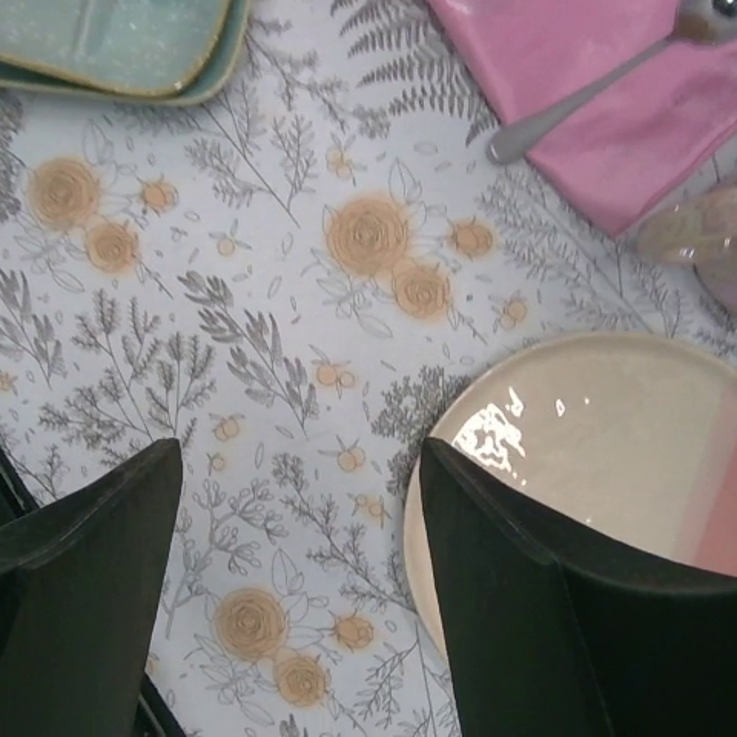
Would turning the camera left swing it toward or away from the spoon at (x=725, y=22)?
Away from.
Would nudging the spoon at (x=725, y=22) a little to the left in the camera's view make the gap between the spoon at (x=725, y=22) and the gripper smaller or larger?
Smaller.
Of left or right, which half of the picture contains the part of the cream plate at (x=630, y=430)?
Right.
From the camera's view, does the pink mug at (x=736, y=231) add to the count of things on the gripper's left side?
No.
